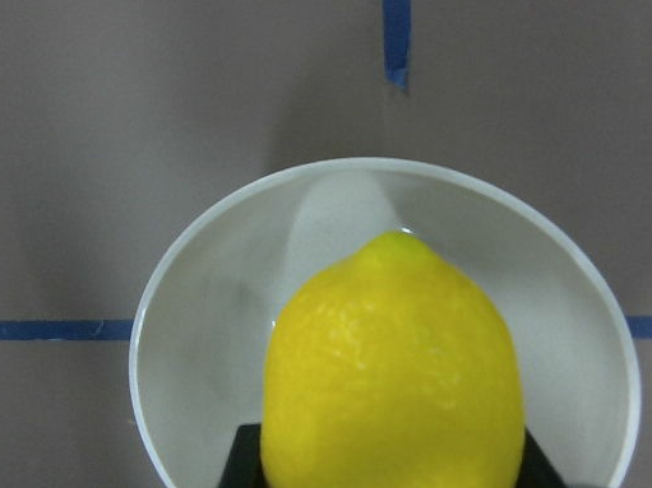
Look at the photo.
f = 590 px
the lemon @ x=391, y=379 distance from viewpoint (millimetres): 124
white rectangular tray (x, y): No white rectangular tray visible
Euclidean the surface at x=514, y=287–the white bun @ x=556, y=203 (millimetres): Not in this picture
